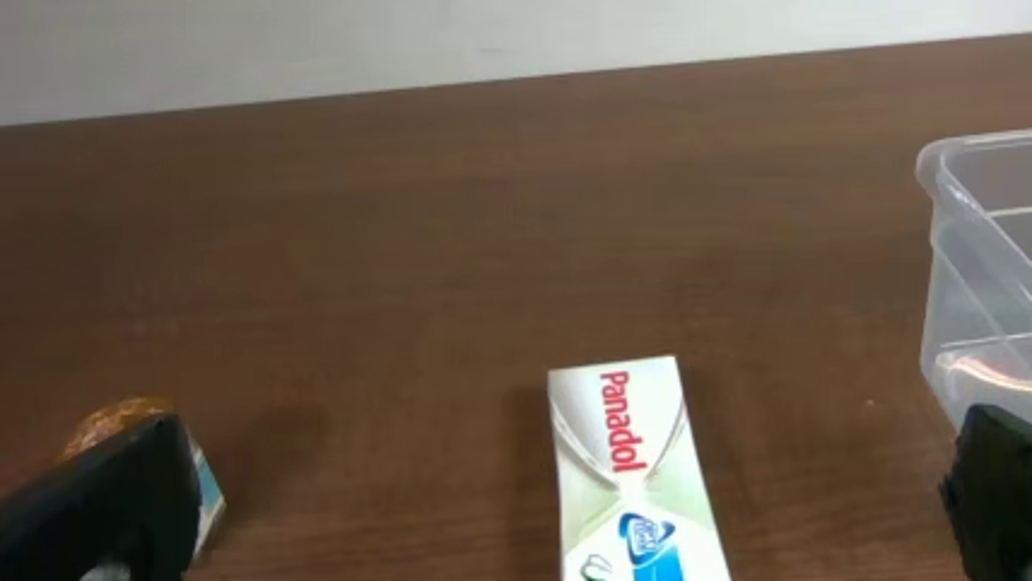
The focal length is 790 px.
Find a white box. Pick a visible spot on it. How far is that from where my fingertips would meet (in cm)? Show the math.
Where the fingertips would meet: at (573, 452), depth ≈ 9.5 cm
White box: at (640, 533), depth ≈ 23.8 cm
Forward = object depth - fingertip depth = 23.8 - 9.5 = 14.3 cm
Right of the fingertips ≈ 1.9 cm
Down from the fingertips ≈ 7.5 cm
Straight-line distance = sqrt(forward^2 + right^2 + down^2) = sqrt(14.3^2 + 1.9^2 + 7.5^2) = 16.3 cm
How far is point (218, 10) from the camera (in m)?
0.575
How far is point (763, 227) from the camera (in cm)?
42.1
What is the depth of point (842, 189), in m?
0.448
